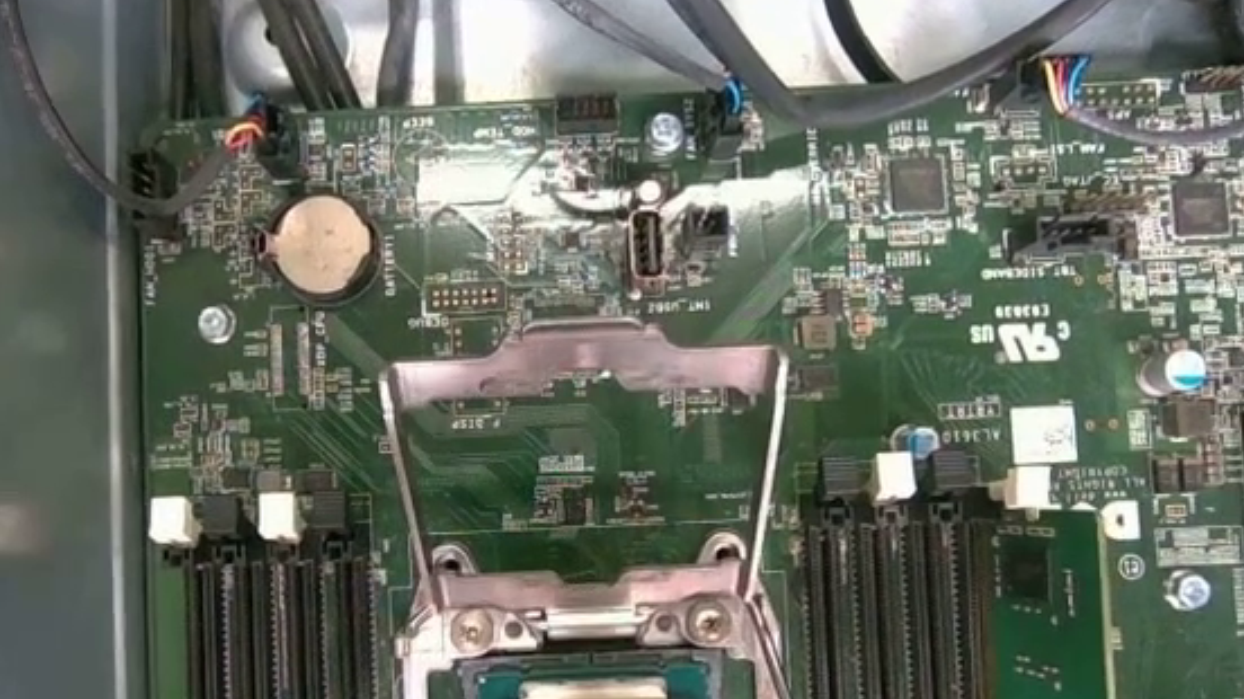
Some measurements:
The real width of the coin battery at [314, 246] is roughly 2.3 centimetres.
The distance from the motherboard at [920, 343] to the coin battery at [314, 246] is 12.5 centimetres.
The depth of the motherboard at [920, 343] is 18.2 centimetres.
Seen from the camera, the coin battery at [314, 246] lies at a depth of 18.0 centimetres.
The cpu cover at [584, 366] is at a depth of 18.0 centimetres.
